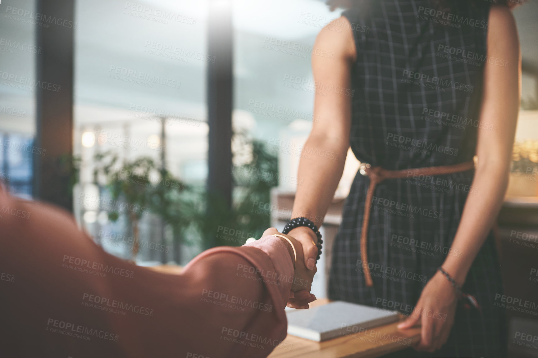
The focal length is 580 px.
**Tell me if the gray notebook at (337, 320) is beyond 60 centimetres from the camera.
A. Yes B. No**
A.

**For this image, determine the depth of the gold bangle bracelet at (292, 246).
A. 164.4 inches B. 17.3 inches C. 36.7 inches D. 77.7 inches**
C.

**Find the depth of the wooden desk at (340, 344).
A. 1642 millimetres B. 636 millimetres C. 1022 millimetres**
C.

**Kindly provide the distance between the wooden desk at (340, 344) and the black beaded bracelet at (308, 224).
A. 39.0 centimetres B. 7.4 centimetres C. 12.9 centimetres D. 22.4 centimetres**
D.

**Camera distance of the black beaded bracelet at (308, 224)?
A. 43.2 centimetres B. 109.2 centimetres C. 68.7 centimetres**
B.

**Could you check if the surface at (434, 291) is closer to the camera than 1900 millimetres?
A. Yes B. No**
A.

